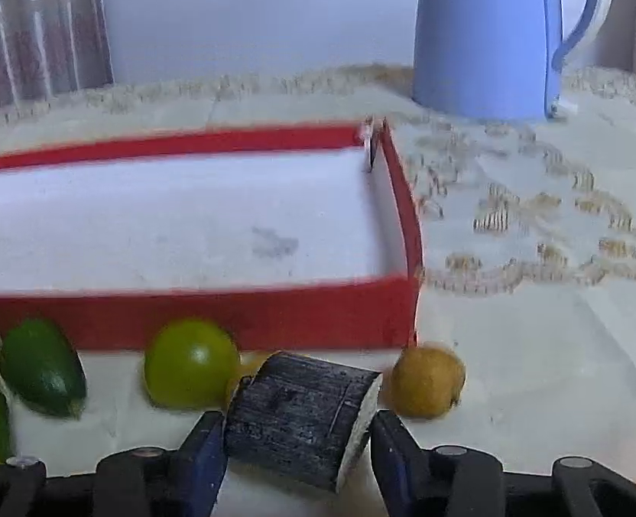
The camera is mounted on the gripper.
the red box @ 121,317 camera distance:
213 millimeters
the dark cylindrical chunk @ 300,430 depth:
125 millimeters
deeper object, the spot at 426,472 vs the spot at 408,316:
the spot at 408,316
